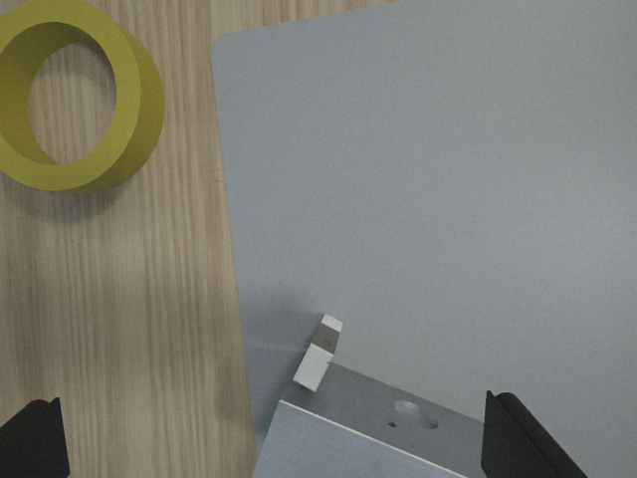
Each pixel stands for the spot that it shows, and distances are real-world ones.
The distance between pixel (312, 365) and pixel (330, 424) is 24mm.
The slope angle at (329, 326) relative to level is 90 degrees.
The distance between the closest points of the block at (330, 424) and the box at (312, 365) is 5mm.
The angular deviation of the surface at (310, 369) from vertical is 90 degrees.
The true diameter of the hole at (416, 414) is 22mm.
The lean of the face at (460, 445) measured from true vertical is 0 degrees.
